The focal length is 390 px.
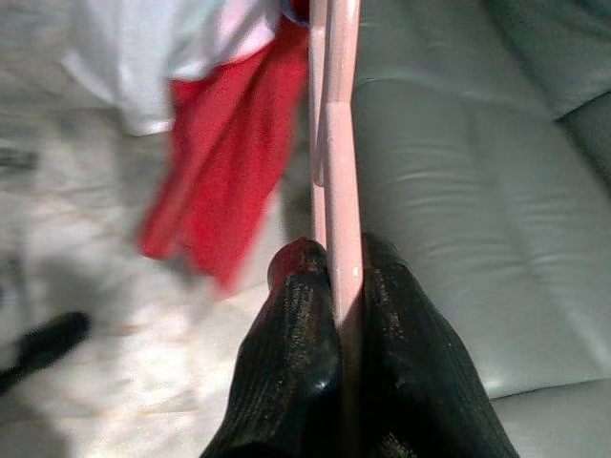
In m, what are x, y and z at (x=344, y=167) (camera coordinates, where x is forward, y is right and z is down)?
(0.079, 0.008, -0.012)

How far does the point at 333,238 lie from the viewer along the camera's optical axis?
7.5cm

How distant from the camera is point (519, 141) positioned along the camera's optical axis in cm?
76.7

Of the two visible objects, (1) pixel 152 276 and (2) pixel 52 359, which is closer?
(2) pixel 52 359

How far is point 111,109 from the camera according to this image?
1.004m

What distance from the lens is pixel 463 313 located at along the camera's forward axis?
48.9 cm

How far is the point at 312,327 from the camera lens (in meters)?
0.061

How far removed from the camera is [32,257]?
79.3cm

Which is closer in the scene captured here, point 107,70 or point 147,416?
point 147,416

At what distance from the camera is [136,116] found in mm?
955

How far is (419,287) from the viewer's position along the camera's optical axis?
2.78 inches

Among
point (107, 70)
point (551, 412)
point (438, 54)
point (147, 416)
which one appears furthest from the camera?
point (107, 70)

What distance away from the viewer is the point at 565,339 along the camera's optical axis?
521 mm

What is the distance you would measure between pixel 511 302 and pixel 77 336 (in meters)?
0.749

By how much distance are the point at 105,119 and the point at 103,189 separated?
217 millimetres

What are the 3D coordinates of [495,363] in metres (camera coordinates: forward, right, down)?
(0.464, 0.228, 0.166)

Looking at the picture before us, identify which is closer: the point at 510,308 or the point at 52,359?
the point at 510,308

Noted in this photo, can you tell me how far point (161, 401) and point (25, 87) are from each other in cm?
85.4

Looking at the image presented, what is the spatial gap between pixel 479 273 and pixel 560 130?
527 mm

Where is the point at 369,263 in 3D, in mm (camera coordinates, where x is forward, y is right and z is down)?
(75, 12, 7)

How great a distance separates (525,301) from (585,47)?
0.647 m

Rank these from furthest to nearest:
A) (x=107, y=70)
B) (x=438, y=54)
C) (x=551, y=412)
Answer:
1. (x=107, y=70)
2. (x=438, y=54)
3. (x=551, y=412)

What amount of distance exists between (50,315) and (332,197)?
2.858 feet
